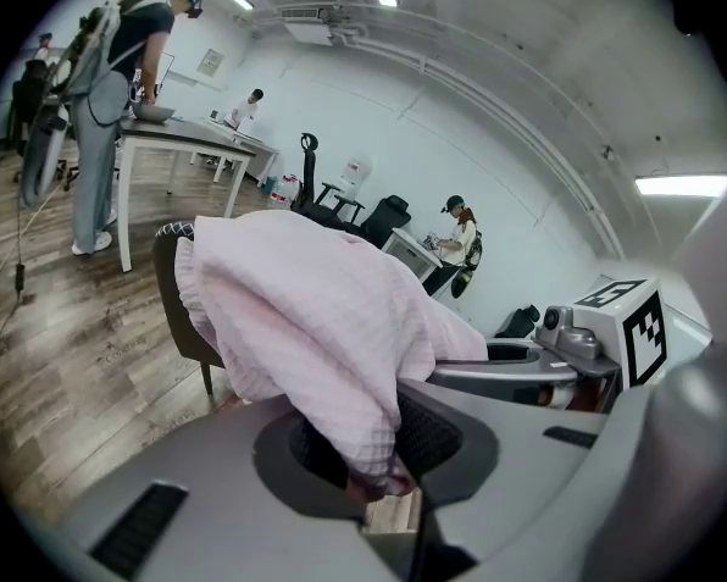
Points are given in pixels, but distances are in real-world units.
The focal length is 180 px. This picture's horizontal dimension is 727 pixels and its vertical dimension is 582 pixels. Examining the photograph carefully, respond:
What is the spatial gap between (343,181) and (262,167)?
162.5 cm

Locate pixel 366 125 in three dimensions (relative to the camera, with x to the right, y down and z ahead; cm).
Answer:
(2.4, -236.4, 209.4)

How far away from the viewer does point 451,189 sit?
2.109 metres

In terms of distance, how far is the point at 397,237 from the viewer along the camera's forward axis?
170.7 centimetres

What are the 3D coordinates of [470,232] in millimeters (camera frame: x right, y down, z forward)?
(1127, -625, 1731)

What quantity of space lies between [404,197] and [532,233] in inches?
75.11

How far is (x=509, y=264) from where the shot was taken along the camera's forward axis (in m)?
2.174

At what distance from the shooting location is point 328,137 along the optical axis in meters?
2.259

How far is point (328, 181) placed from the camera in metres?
2.467

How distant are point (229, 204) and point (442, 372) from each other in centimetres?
150.9

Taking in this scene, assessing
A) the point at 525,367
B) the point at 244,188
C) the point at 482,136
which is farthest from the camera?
the point at 244,188

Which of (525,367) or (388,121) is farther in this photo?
(388,121)

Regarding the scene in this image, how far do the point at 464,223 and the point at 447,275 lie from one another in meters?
0.600

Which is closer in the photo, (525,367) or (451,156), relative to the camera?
(525,367)

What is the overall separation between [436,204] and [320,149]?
189.9 centimetres

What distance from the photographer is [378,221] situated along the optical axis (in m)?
2.314

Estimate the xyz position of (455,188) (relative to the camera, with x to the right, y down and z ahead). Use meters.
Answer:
(1.211, -1.366, 2.093)

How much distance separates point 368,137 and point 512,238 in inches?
96.99

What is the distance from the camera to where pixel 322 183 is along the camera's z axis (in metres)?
1.990

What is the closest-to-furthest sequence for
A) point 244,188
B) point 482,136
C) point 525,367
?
point 525,367 → point 482,136 → point 244,188

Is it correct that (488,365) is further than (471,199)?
No

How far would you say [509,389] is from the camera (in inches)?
3.33

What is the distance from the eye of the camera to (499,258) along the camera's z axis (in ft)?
7.185
